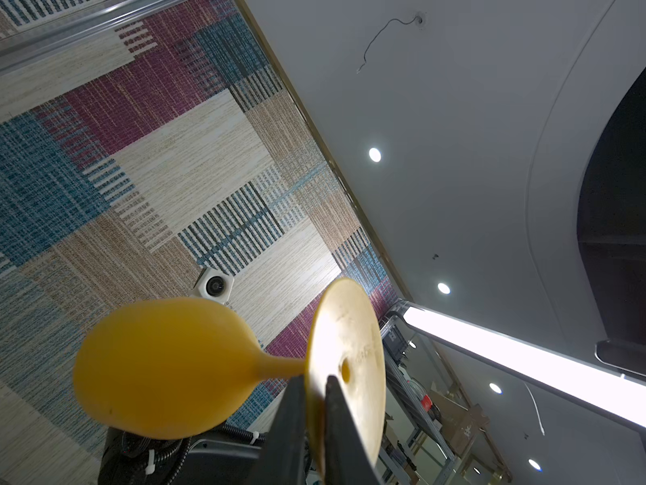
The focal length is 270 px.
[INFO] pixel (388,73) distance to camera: 5.8 ft.
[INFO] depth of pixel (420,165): 6.8 ft.
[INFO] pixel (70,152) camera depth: 1.7 ft.
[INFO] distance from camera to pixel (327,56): 6.8 ft.
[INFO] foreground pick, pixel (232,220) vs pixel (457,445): Pixel (232,220).
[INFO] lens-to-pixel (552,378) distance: 1.8 ft.
